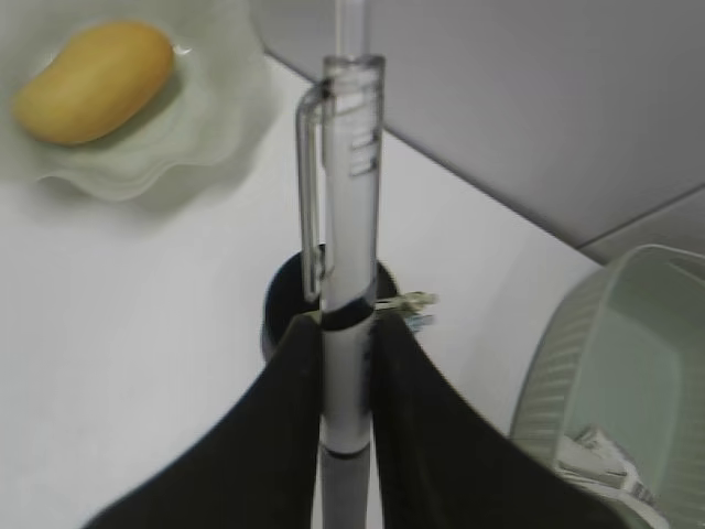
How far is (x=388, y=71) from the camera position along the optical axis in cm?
41.1

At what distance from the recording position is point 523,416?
399 millimetres

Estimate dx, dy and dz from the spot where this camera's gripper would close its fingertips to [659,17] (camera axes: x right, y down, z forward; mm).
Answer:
(156, -141, 156)

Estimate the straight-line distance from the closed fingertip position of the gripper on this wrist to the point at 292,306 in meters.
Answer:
0.224

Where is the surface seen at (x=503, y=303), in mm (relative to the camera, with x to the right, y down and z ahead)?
(121, 48, 438)

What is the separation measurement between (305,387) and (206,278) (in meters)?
0.329

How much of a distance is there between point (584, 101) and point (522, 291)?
16.4 centimetres

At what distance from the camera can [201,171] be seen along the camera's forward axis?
42.8 cm

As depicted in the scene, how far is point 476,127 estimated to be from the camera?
413 mm

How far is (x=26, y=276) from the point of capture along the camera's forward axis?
0.381m

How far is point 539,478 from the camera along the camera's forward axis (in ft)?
0.211

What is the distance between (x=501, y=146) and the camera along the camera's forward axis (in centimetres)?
41.6

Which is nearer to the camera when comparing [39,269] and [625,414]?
[39,269]

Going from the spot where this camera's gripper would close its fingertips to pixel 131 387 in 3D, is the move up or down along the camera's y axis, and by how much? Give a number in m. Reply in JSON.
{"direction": "down", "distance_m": 0.072}

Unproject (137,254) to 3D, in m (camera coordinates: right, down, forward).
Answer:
(-0.160, 0.007, 0.400)

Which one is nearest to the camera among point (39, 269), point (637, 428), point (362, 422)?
point (362, 422)

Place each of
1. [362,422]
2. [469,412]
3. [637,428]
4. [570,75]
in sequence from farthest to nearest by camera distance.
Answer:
[637,428] → [570,75] → [362,422] → [469,412]

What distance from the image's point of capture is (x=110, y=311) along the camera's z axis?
0.383 meters

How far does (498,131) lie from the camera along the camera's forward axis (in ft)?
1.325

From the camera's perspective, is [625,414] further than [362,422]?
Yes

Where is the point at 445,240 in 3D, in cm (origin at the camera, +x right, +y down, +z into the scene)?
(7.5, -0.3, 44.7)

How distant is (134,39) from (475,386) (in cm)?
36.1

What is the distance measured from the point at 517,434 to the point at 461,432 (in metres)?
0.354

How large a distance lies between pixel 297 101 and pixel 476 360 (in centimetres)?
26.0

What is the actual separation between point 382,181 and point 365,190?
359 mm

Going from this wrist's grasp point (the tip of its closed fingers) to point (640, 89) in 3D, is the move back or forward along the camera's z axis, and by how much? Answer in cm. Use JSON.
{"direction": "forward", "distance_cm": 19.6}

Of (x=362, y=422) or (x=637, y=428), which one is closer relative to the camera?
(x=362, y=422)
